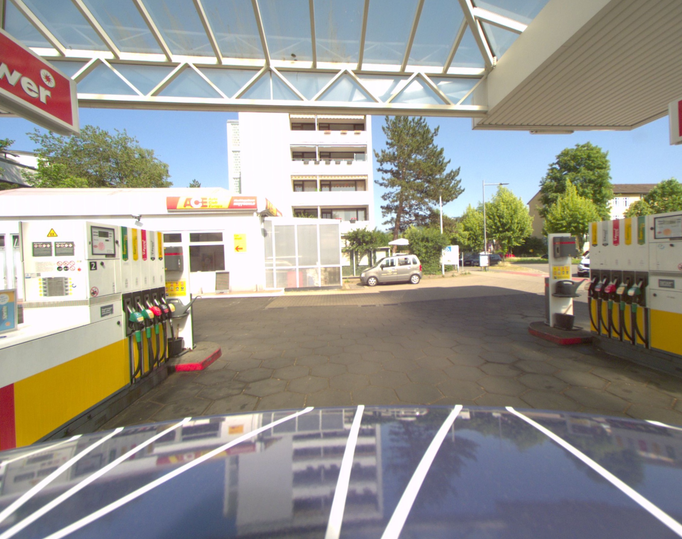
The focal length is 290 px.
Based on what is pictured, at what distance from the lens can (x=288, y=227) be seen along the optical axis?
1374 cm

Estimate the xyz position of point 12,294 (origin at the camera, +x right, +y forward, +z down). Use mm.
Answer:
(-2793, 2692, 210)

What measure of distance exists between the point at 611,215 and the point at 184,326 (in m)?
68.3

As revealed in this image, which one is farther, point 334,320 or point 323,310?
point 323,310

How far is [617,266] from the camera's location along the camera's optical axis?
3.71 metres

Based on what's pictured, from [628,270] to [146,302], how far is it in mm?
6192

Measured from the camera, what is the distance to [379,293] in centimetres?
1309

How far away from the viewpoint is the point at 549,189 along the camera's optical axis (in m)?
51.8

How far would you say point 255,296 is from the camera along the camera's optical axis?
12.7 metres

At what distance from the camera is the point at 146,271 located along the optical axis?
373 cm

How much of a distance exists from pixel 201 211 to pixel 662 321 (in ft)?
46.4

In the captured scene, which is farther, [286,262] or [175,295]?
[286,262]

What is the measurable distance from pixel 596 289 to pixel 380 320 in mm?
4780

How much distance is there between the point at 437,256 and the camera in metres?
18.5

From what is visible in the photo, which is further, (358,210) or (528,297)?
(358,210)

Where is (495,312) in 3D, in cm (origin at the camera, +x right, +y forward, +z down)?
(439, 790, 121)

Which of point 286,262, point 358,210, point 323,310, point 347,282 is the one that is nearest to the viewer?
point 323,310

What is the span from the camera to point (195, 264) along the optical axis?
18.0 m

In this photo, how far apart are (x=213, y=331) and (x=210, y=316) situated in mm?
2044

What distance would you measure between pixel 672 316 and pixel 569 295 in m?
1.86

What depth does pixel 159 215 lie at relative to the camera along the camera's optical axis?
42.5 feet

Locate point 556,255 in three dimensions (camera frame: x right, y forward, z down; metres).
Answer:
(3.83, 4.86, -0.25)

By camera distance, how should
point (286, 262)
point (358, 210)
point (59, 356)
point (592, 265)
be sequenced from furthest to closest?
point (358, 210) → point (286, 262) → point (592, 265) → point (59, 356)
